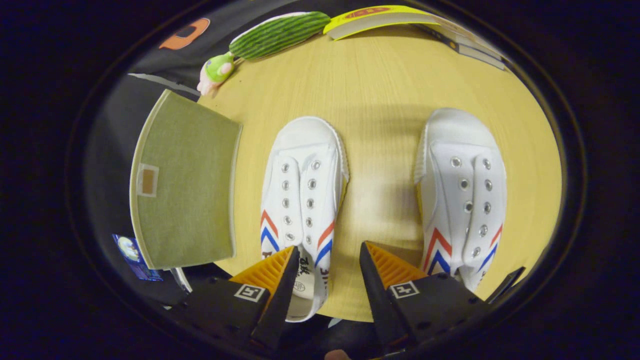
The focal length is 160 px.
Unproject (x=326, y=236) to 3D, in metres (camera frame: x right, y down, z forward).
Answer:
(0.001, 0.050, 0.135)

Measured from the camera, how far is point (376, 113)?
0.177 m

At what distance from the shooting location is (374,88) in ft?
0.591

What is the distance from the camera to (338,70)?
0.674 feet

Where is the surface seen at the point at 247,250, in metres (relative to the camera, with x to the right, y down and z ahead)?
(-0.126, 0.119, 0.227)

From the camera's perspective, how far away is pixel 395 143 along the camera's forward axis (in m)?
0.166

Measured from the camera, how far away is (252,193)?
231mm

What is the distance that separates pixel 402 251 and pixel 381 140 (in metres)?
0.142

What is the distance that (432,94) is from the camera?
14.8 cm

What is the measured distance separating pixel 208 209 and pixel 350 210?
20.2cm

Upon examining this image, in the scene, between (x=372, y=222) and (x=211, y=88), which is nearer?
(x=372, y=222)

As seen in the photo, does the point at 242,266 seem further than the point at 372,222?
Yes

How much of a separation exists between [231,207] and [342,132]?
0.216m

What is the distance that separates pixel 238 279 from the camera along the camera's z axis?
0.078 m

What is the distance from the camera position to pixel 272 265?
106 millimetres

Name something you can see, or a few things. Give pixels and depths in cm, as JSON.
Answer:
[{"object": "worktop", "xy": [380, 100], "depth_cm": 17.6}, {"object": "olive-green fabric storage box", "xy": [187, 182], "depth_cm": 16.3}]

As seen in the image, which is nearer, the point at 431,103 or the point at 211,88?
the point at 431,103

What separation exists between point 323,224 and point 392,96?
0.197m
